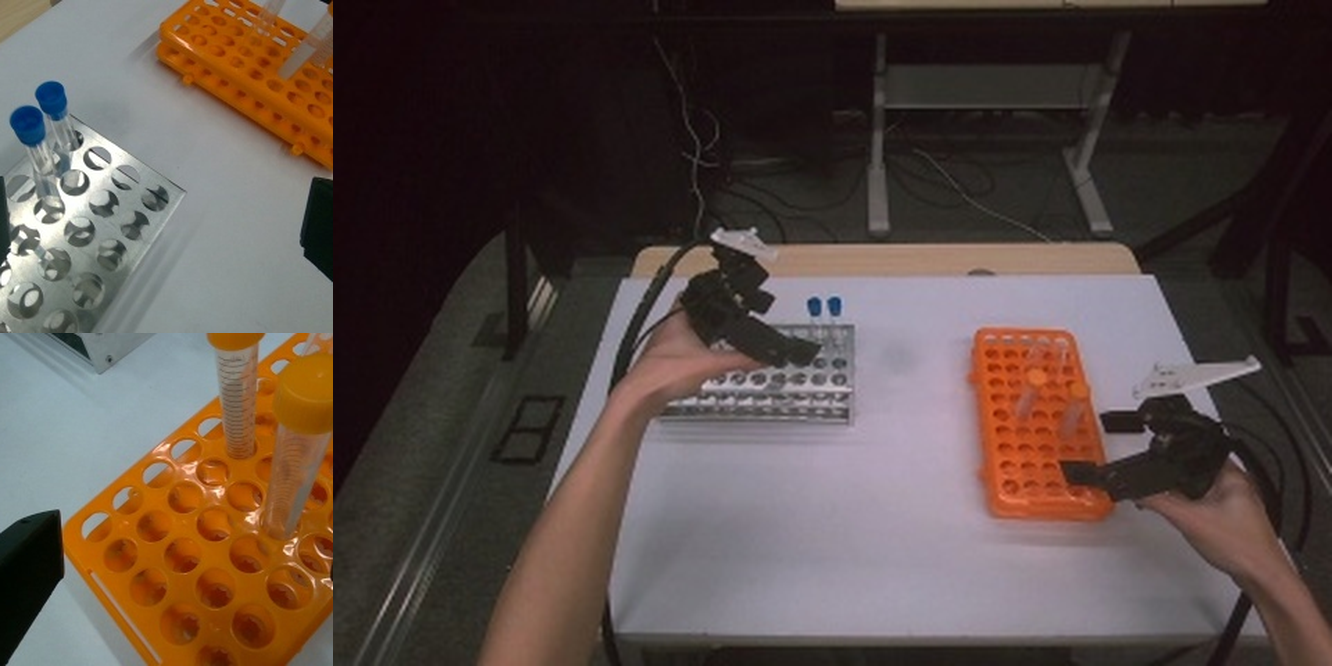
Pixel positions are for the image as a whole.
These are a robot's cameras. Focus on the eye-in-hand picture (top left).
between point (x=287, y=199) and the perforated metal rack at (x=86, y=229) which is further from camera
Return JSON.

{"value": "point (x=287, y=199)"}

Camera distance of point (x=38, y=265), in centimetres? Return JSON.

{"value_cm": 16.1}

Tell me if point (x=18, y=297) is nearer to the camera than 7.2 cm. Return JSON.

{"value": false}

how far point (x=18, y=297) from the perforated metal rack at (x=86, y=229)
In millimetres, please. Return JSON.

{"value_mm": 51}

